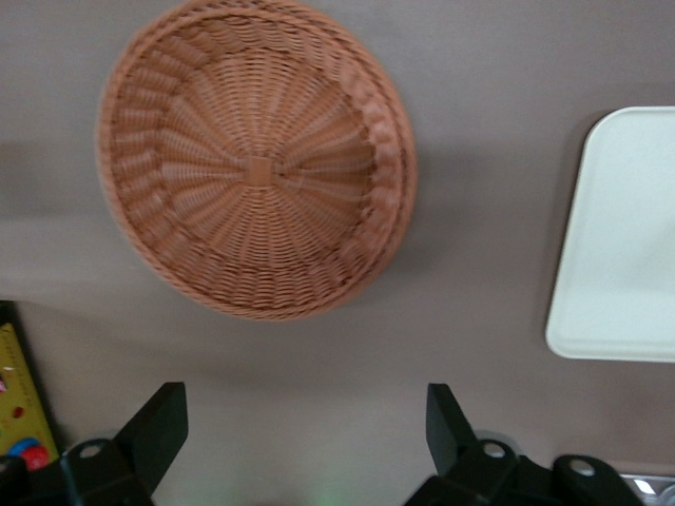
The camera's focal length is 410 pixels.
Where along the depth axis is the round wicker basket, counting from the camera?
Roughly 40.6 centimeters.
